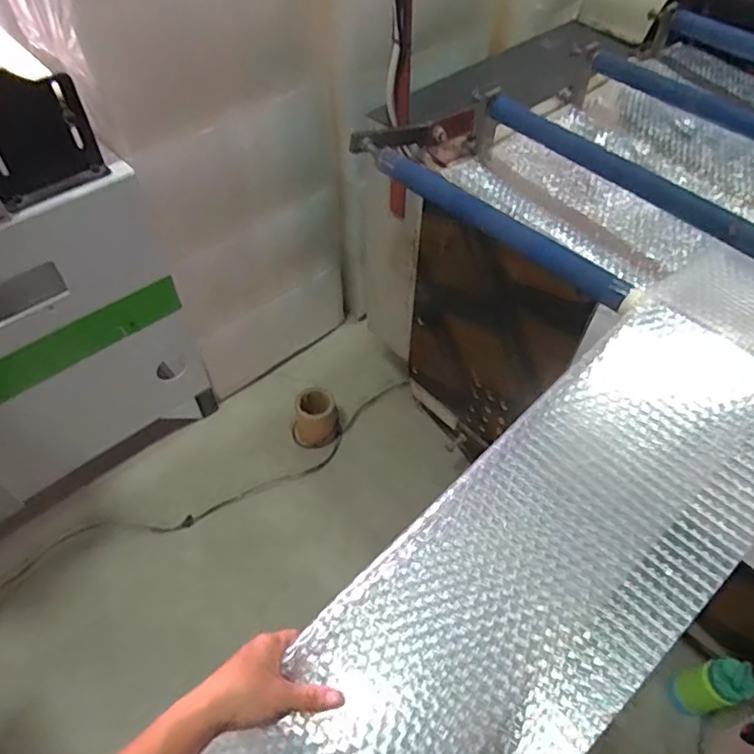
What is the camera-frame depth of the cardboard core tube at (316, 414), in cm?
149.1
